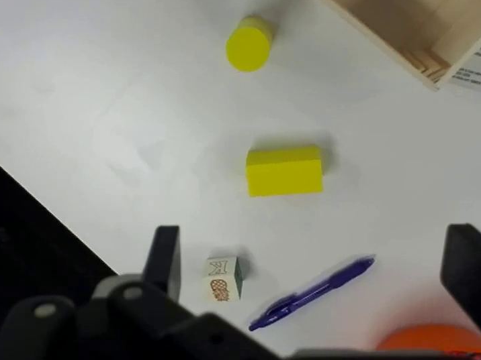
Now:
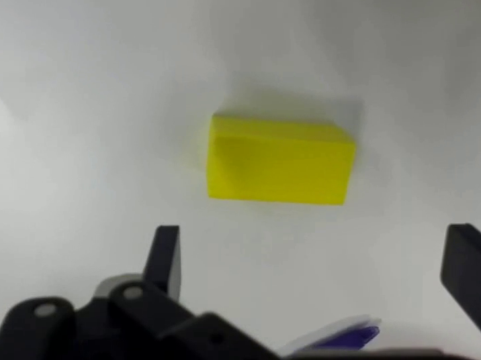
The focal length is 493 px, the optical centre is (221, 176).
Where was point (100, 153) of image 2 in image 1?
[194, 179]
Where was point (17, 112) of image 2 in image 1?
[151, 165]
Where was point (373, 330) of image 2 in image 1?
[370, 260]
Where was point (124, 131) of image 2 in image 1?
[205, 167]
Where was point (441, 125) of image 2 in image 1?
[381, 136]
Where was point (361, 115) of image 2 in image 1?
[331, 139]
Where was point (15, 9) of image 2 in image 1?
[143, 118]
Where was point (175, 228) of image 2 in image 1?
on the gripper
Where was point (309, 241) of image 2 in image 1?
[319, 212]
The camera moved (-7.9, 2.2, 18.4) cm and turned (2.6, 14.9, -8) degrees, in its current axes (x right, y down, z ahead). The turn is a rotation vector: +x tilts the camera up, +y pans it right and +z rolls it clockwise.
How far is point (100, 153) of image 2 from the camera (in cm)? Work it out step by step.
Same point in image 1: (194, 179)
Lens distortion: small
Without the rotation = (194, 179) rotated by (-2.6, -14.9, 8) degrees = (59, 189)
Disparity in x = 59 - 100 = -41 px
Pixels from centre = 59 - 221 = -162 px
Depth = (focal length · move right - pixels from centre · move ahead) / disparity = (493 · (-7.9) - (-162) · 18.4) / (-41) = (-3894.7 - (-2980.8)) / (-41) = -913.9 / (-41) = 22.3 cm
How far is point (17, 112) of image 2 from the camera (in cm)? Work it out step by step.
Same point in image 1: (151, 165)
Lens distortion: small
Without the rotation = (151, 165) rotated by (-2.6, -14.9, 8) degrees = (13, 168)
Disparity in y = 168 - 112 = 56 px
Pixels from centre = 168 - 176 = -8 px
Depth = (focal length · move down - pixels from centre · move ahead) / disparity = (493 · 2.2 - (-8) · 18.4) / 56 = (1084.6 - (-147.2)) / 56 = 1231.8 / 56 = 22.0 cm
